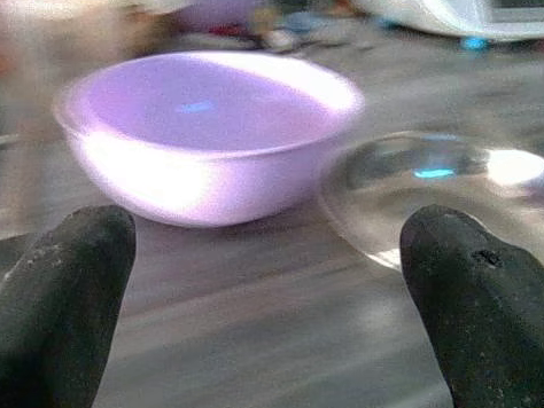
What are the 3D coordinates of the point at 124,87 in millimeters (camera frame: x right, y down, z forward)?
(-87, -69, 269)

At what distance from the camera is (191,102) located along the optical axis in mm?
291

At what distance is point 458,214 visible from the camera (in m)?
0.095

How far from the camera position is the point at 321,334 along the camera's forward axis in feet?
0.652

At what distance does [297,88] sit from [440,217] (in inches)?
7.77

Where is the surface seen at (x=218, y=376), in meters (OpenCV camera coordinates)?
(-0.021, 0.066, 0.177)

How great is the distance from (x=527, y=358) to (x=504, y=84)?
49.0cm

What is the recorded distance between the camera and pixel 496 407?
0.069 meters

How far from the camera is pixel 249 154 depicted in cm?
19.1

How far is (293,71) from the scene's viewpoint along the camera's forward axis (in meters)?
0.281

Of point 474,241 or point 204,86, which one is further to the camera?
point 204,86

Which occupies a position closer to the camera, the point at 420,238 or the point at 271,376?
the point at 420,238

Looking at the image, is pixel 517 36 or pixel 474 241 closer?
pixel 474 241

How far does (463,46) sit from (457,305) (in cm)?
59.8

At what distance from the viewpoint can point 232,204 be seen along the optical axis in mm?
211

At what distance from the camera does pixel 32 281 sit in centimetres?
6.5

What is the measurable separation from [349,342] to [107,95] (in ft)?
0.603
